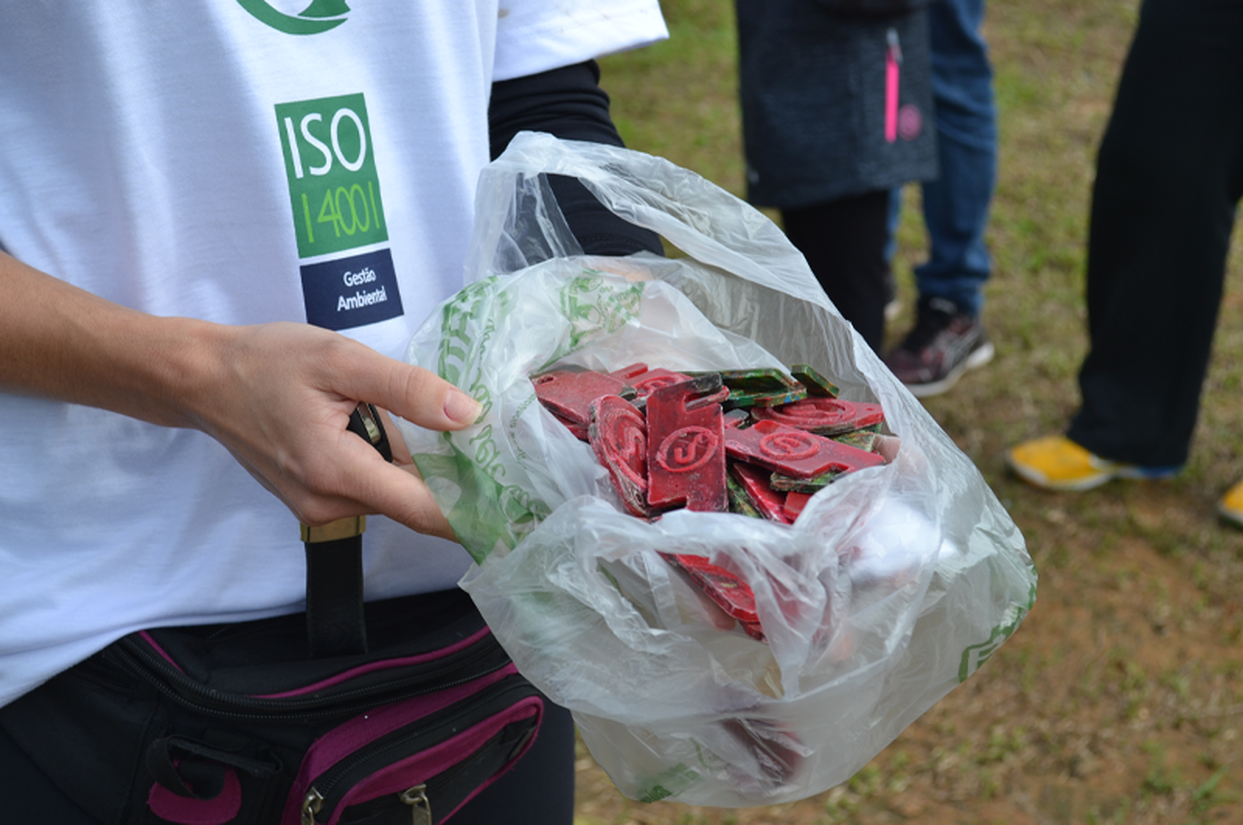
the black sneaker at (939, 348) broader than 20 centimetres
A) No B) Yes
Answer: A)
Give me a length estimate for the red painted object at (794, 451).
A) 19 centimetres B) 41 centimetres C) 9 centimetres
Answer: C)
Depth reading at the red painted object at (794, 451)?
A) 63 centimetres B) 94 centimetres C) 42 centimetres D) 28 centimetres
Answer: B)
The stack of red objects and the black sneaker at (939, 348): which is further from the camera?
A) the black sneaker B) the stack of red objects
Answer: A)
